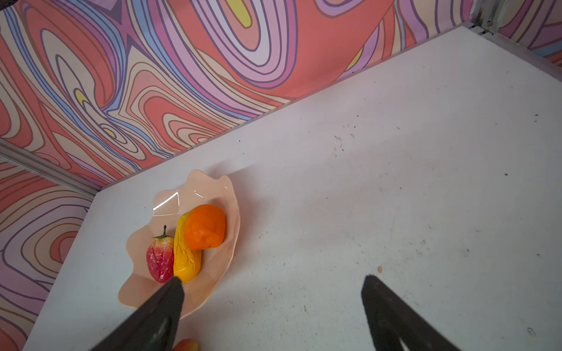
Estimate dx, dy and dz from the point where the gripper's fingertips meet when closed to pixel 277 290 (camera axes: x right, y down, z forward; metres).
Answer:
(0.012, 0.111, 0.198)

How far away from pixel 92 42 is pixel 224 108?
0.29m

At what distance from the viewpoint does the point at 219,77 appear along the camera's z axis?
0.48 metres

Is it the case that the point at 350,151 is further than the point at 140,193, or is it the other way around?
the point at 140,193

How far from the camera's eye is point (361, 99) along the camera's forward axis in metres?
0.41

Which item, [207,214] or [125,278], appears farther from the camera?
[125,278]

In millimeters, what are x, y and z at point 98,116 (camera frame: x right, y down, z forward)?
(-462, -147, 531)

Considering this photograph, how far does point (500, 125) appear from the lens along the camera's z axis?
0.918ft

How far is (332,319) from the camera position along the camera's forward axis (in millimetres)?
249

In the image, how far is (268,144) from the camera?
459 mm

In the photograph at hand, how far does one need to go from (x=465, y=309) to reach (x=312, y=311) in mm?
165

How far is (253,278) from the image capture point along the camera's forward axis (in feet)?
1.03

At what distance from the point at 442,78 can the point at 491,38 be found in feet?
0.37

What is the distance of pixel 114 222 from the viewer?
56.0cm

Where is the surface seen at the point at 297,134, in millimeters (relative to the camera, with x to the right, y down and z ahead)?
(59, -84, 438)

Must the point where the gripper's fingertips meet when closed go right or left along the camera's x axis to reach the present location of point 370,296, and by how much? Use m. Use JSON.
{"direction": "right", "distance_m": 0.046}

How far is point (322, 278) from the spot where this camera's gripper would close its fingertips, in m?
0.21

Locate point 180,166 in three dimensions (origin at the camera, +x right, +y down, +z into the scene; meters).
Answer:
(-0.255, -0.021, 0.562)

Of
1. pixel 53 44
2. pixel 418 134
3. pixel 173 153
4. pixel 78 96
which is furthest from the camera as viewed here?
pixel 173 153

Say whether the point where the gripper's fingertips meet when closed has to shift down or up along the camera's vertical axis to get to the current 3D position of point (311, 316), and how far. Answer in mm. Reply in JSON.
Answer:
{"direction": "down", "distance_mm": 125}

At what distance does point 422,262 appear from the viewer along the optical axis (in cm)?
24.0

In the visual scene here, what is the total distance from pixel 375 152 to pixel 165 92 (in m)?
0.50

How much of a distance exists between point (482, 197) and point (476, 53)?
0.27 metres

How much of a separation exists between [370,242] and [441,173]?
0.457 feet

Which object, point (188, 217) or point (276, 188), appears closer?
point (188, 217)

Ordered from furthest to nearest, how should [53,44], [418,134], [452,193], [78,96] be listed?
[78,96], [53,44], [418,134], [452,193]

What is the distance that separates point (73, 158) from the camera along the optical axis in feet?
2.06
